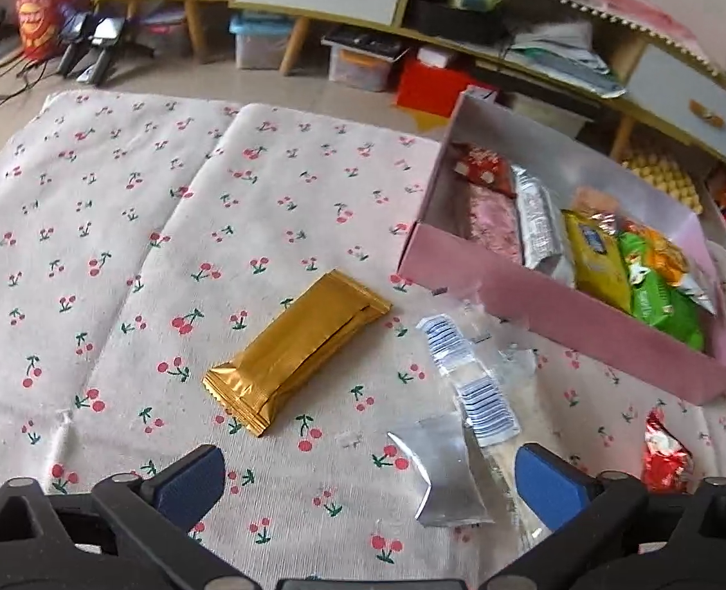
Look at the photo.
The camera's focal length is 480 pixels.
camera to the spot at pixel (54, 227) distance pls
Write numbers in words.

Two hundred sixty-four millimetres

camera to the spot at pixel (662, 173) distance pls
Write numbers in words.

One thousand one hundred fifteen millimetres

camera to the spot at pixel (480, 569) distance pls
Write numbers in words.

One hundred eighty-six millimetres

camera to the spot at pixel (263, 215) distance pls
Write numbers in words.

Two hundred ninety-seven millimetres

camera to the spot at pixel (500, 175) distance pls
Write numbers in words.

Three hundred thirty-six millimetres

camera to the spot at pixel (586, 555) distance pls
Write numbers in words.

Sixty-two millimetres

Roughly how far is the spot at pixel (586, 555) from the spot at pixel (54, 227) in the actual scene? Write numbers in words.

Three hundred twenty-three millimetres

